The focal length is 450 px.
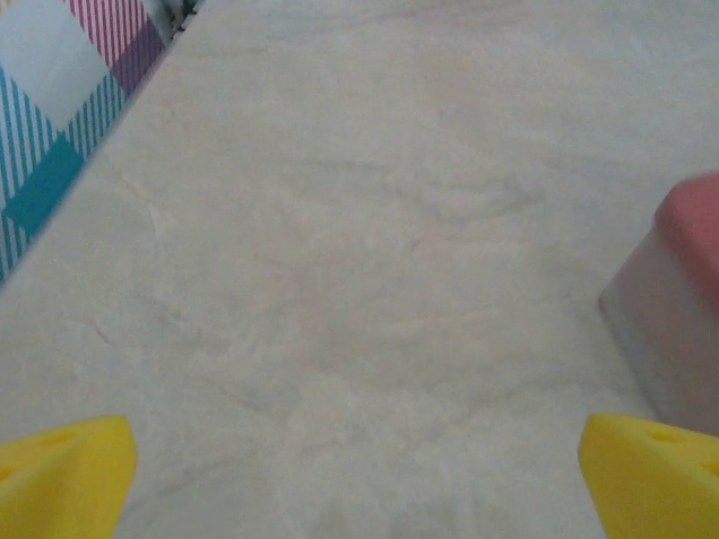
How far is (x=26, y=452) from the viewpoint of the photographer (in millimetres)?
74

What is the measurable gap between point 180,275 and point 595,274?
0.790ft

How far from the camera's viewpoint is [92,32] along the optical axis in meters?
0.399

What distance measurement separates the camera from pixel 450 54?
1.147 feet

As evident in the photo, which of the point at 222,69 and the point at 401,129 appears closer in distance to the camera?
the point at 401,129

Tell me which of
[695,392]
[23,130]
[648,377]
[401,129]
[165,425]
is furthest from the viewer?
[23,130]

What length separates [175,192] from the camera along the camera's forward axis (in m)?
0.308

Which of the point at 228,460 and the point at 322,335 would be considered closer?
the point at 228,460

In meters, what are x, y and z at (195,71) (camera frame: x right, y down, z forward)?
(-0.142, -0.170, 0.378)

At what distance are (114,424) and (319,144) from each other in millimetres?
259

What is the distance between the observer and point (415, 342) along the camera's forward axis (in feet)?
0.765

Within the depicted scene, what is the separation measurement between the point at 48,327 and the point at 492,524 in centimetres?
26.7

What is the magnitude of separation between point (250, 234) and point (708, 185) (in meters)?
0.230

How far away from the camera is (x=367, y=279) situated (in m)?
0.255

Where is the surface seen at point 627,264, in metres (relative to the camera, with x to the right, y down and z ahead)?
(0.122, -0.002, 0.202)

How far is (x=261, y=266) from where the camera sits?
0.882 feet

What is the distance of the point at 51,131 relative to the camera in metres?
0.372

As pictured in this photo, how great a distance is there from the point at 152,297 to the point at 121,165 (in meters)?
0.126

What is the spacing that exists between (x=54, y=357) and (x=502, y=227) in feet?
0.894

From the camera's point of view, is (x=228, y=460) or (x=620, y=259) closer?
(x=228, y=460)

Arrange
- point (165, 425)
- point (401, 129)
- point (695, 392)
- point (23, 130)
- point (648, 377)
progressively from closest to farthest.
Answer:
point (695, 392)
point (648, 377)
point (165, 425)
point (401, 129)
point (23, 130)

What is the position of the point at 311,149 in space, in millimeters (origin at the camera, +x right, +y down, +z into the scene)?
(-34, -85, 314)

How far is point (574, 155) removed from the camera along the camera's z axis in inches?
11.20
